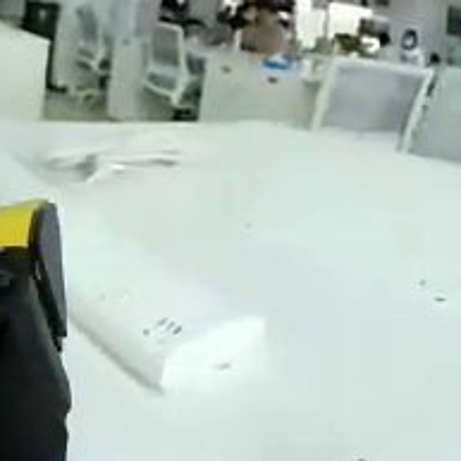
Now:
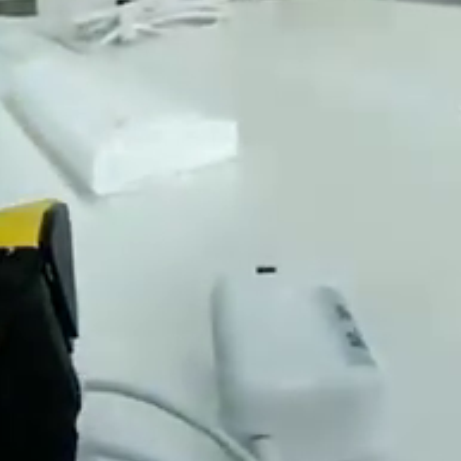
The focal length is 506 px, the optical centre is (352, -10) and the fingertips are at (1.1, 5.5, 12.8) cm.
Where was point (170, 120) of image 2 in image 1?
[212, 324]
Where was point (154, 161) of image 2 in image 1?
[201, 360]
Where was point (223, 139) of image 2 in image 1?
[251, 335]
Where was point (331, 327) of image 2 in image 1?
out of view
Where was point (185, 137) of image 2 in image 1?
[222, 337]
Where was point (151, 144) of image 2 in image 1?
[206, 351]
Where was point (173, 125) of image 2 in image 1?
[221, 334]
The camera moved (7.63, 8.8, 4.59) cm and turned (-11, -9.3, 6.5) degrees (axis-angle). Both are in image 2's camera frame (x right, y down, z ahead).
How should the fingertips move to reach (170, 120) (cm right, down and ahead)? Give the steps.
Match in image 1: (212, 324)
Lens distortion: noticeable, but triangulation still works here
Corrected for the turn = (212, 324) rotated by (11, 9.3, -6.5) degrees = (335, 200)
Disparity in x = 335 - 170 = 165 px
Pixels from centre = 335 - 352 = -17 px
Depth = (focal length × move right - pixels from centre × move ahead) / disparity = (506 × 7.63 - (-17) × 4.59) / 165 = (3860.78 - (-78.03)) / 165 = 3938.81 / 165 = 23.9 cm
Right of the camera ≈ -9.2 cm
Down from the camera ≈ 6.6 cm
Offset = (right, down, depth) - fingertips = (-9.2, 6.6, 23.9) - (1.1, 5.5, 12.8) = (-10.3, 1.1, 11.1) cm
Between the fingers? no
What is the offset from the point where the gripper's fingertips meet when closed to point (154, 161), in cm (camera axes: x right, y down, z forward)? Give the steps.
Match in image 1: (201, 360)
Lens distortion: noticeable, but triangulation still works here
Corrected for the turn = (201, 360) rotated by (11, 9.3, -6.5) degrees = (330, 229)
Disparity in x = 330 - 154 = 176 px
Pixels from centre = 330 - 352 = -22 px
Depth = (focal length × move right - pixels from centre × move ahead) / disparity = (506 × 7.63 - (-22) × 4.59) / 176 = (3860.78 - (-100.98)) / 176 = 3961.76 / 176 = 22.5 cm
Right of the camera ≈ -9.7 cm
Down from the camera ≈ 8.4 cm
Offset = (right, down, depth) - fingertips = (-9.7, 8.4, 22.5) - (1.1, 5.5, 12.8) = (-10.8, 2.9, 9.7) cm
Between the fingers? no
